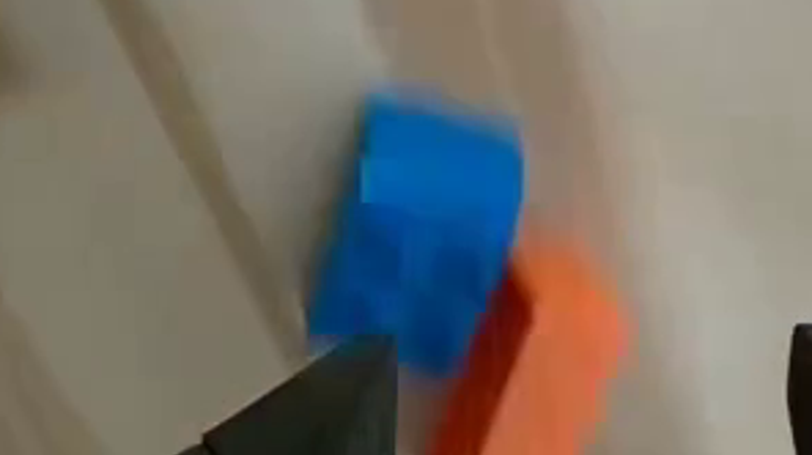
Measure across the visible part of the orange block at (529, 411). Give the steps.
Physical size ≈ 3.2 cm
Opposite edges: (456, 378), (588, 439)
Apparent size = sqrt((588 - 456)^2 + (439 - 378)^2) = 145 px
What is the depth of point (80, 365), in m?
0.188
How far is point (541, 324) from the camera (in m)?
0.167
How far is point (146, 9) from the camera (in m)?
0.161
